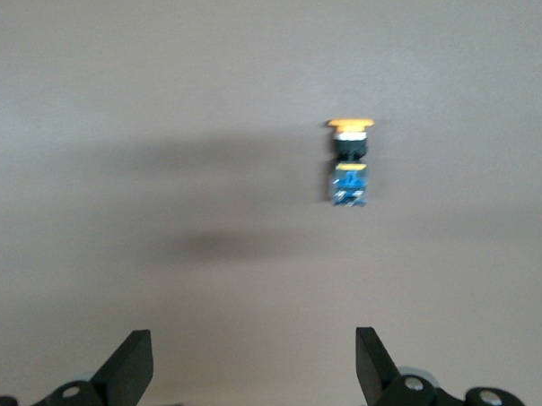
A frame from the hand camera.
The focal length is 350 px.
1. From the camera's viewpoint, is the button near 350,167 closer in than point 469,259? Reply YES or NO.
YES.
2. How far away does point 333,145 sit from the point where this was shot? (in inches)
13.2 in, roughly.
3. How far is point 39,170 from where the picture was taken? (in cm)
That's 35.7 cm.
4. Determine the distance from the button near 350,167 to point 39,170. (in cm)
Close to 31.2 cm.
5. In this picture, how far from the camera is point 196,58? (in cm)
It's 32.5 cm away.
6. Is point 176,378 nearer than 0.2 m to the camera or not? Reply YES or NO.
NO.
